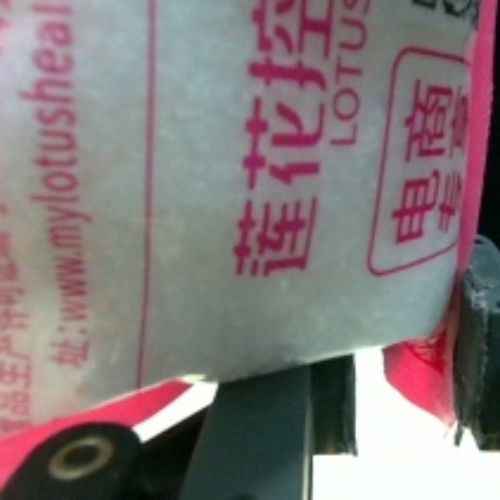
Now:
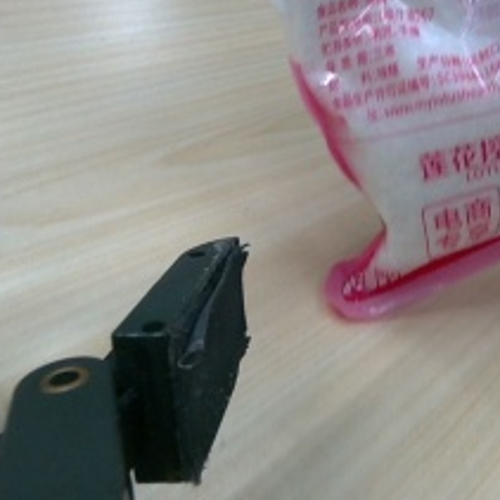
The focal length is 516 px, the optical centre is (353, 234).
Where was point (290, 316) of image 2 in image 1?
out of view
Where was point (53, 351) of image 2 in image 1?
out of view
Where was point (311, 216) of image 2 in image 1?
hidden
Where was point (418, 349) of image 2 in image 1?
out of view
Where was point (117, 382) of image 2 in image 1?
on the gripper
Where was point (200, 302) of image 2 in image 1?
on the gripper
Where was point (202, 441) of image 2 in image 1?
on the gripper
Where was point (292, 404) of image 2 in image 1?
out of view
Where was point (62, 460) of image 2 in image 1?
on the gripper
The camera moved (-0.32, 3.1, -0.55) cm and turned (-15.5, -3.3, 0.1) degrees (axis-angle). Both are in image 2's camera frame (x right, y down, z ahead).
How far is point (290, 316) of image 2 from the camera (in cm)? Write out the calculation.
Same point in image 1: out of view, so can't triangulate
Estimated depth ≈ 17.3 cm
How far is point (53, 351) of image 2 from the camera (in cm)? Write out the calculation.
Same point in image 1: out of view, so can't triangulate
Estimated depth ≈ 14.6 cm
